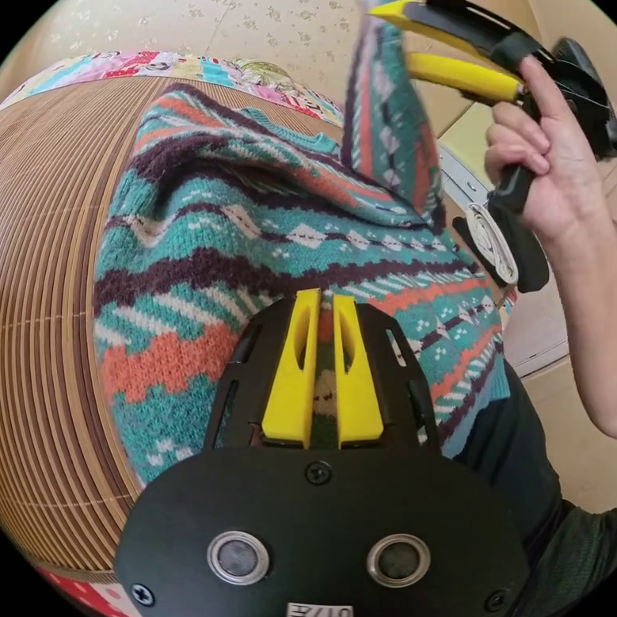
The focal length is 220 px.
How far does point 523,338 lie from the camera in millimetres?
1890

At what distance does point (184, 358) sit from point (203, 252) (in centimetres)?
6.9

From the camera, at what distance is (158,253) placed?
13.4 cm

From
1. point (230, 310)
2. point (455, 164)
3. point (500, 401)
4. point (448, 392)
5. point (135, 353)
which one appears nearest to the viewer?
point (135, 353)

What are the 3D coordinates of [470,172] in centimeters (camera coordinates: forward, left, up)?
(167.3, -166.5, 142.8)

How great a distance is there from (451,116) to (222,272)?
3101mm

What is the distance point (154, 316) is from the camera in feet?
0.37

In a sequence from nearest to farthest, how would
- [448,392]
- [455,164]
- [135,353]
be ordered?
[135,353]
[448,392]
[455,164]

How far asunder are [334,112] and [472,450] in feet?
5.41

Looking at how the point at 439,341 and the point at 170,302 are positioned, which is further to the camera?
the point at 439,341

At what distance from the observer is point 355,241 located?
287 millimetres

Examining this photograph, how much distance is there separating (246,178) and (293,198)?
0.07m

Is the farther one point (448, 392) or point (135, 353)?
point (448, 392)

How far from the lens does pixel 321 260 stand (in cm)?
24.1

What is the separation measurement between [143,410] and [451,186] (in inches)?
109.34

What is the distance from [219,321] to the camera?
131mm

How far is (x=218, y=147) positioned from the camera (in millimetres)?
163

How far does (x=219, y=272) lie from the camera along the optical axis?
0.14 metres

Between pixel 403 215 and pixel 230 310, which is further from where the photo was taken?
pixel 403 215

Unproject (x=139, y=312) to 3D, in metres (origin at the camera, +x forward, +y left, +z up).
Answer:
(0.112, 0.100, -0.003)

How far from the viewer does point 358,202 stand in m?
0.30

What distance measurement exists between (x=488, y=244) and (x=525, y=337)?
2336 mm

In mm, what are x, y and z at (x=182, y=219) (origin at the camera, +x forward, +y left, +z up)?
(145, 95, 64)
